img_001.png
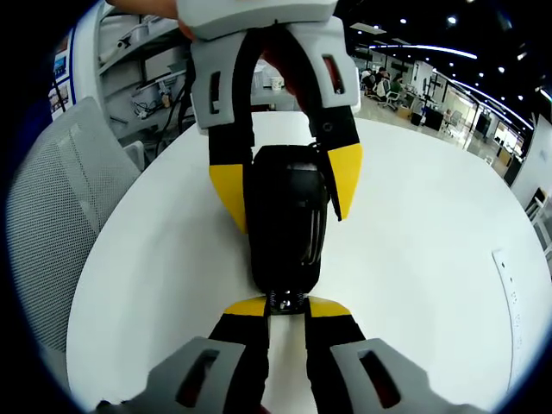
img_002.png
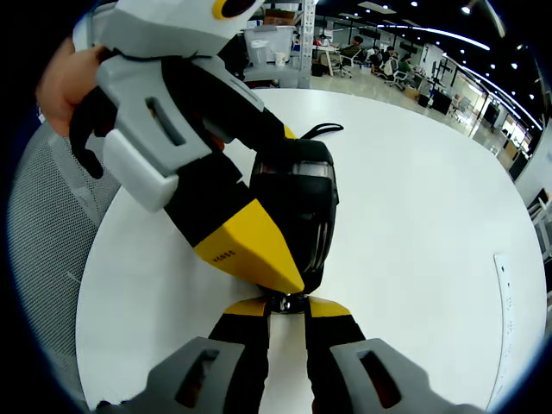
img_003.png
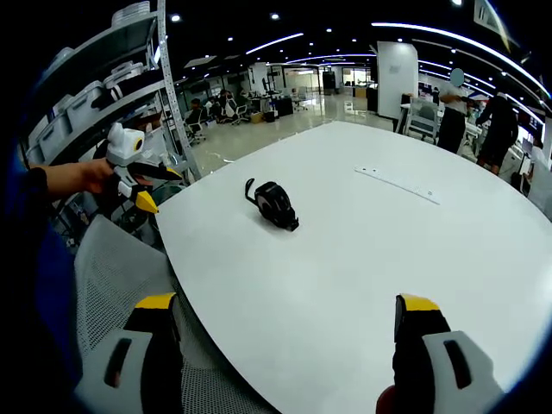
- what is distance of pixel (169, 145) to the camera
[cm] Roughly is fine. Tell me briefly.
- Estimated at 129 centimetres.
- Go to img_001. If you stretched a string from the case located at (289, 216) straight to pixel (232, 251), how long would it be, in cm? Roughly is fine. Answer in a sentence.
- It comes to 8 centimetres.
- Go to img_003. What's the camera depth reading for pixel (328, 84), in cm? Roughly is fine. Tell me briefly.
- Around 536 centimetres.
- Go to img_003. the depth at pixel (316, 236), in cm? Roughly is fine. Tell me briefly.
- Close to 37 centimetres.
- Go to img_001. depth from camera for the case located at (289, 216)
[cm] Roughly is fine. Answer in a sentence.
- I'd estimate 10 centimetres.
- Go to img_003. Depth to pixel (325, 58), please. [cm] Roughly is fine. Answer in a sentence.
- Pixel (325, 58) sits about 487 centimetres away.
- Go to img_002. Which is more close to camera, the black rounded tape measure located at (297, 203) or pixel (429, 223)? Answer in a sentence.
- Pretty sure it's the black rounded tape measure located at (297, 203).
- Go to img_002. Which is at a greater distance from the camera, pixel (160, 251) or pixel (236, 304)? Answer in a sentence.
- Pixel (160, 251) is more distant.
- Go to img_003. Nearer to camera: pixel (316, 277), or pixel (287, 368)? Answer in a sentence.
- Pixel (287, 368) is nearer.
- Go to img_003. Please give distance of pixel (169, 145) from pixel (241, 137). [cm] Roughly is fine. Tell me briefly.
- roughly 275 centimetres
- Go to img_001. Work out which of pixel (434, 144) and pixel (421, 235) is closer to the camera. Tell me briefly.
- Should be pixel (421, 235).
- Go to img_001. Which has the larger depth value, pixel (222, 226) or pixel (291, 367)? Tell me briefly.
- pixel (222, 226)
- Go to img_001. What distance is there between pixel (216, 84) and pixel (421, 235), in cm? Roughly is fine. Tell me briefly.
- ~24 centimetres
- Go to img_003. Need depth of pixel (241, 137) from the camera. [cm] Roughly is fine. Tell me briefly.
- Around 382 centimetres.
